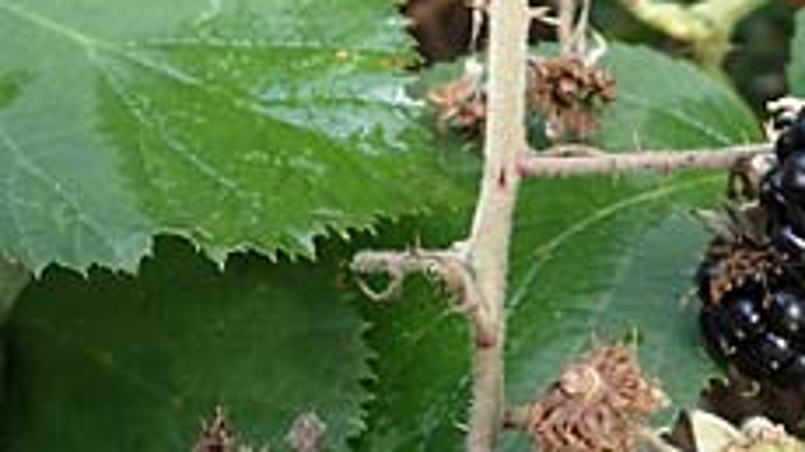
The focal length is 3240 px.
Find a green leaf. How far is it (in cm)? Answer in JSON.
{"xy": [561, 282], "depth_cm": 32.4}
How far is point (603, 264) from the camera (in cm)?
32.5
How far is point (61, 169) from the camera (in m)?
0.32
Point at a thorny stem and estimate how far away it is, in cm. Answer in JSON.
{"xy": [635, 162], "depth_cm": 29.9}
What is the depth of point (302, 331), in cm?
32.9
